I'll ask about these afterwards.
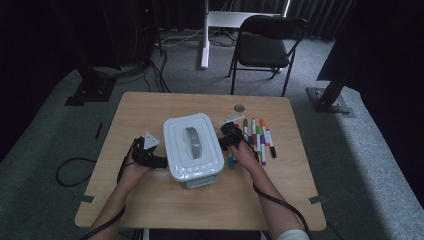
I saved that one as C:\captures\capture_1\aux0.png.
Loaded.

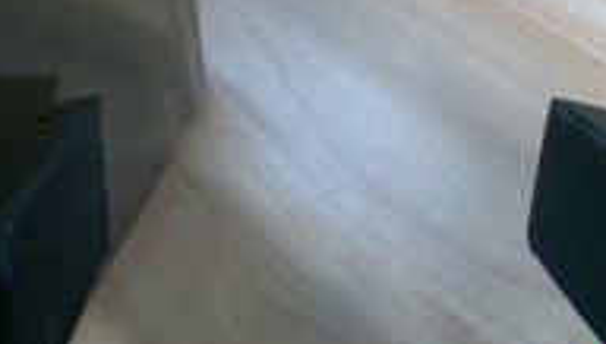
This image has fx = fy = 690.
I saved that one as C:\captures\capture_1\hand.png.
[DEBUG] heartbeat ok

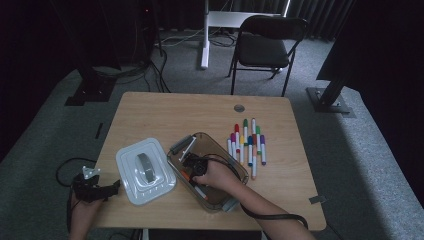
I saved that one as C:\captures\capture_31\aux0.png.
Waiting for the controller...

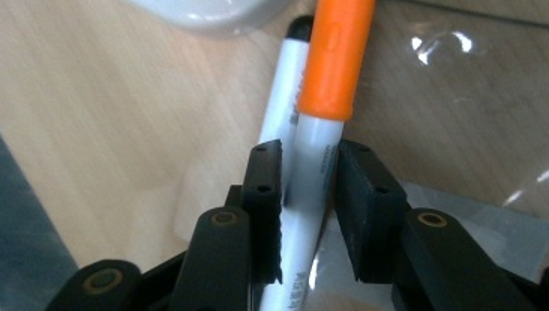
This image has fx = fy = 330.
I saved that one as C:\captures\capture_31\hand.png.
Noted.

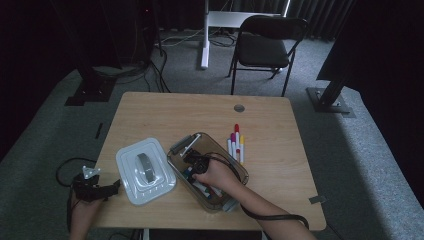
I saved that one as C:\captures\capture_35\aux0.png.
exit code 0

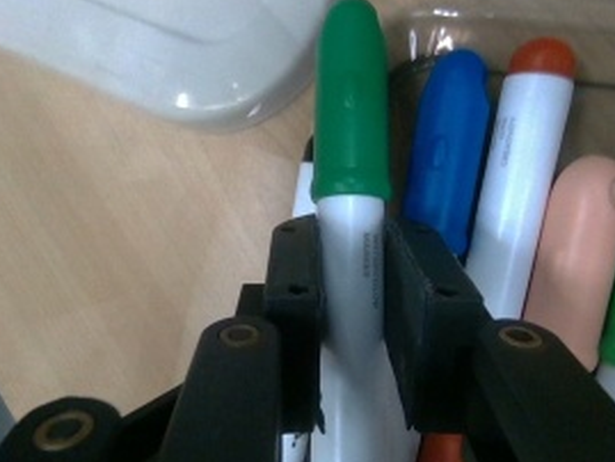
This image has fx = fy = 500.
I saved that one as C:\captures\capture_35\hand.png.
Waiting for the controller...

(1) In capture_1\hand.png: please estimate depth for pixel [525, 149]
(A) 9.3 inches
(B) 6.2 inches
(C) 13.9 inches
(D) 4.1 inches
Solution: (B)
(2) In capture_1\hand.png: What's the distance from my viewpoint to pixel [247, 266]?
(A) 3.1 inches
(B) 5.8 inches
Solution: (B)
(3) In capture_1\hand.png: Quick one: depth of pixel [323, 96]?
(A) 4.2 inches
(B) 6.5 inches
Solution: (B)
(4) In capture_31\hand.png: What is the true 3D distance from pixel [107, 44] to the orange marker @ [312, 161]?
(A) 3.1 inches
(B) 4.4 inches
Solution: (B)
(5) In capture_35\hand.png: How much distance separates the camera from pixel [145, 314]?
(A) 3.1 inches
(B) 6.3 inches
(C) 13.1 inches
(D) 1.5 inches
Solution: (B)
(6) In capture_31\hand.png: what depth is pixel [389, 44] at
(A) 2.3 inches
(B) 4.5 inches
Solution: (B)
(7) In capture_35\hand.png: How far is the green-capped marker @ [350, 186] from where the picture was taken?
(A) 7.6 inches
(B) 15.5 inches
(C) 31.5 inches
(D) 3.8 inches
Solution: (D)
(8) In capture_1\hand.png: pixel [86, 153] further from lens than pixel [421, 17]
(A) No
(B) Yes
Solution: (A)
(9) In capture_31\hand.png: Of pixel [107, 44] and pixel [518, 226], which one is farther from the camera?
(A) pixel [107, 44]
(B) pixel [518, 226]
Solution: (A)
